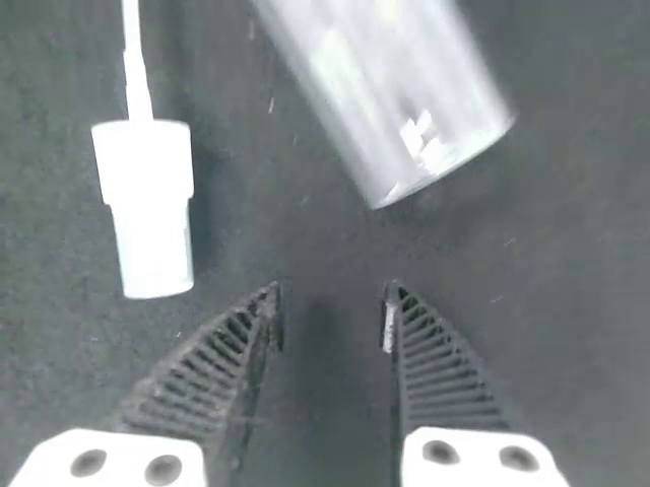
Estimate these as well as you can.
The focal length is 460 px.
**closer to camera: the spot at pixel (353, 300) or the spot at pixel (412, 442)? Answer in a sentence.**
I'd say the spot at pixel (412, 442).

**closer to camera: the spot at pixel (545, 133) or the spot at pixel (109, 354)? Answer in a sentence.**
I'd say the spot at pixel (109, 354).

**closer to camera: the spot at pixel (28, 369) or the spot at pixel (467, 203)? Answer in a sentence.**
I'd say the spot at pixel (28, 369).

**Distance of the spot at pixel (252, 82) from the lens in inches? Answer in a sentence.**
Its depth is about 5.1 in.

